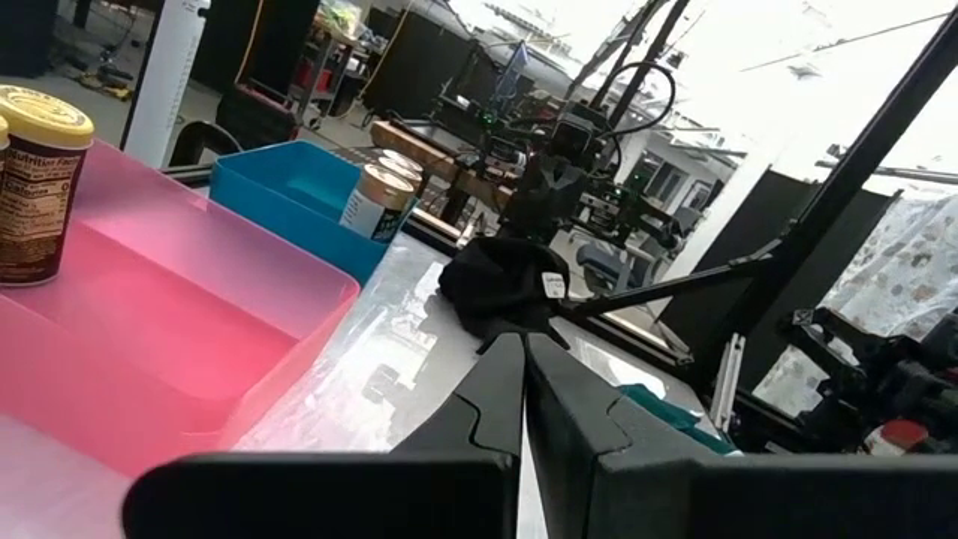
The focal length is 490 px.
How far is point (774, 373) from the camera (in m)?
2.762
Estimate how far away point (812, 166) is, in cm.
400.5
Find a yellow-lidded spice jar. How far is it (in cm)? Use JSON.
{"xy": [51, 129], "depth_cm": 26.4}
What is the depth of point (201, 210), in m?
0.373
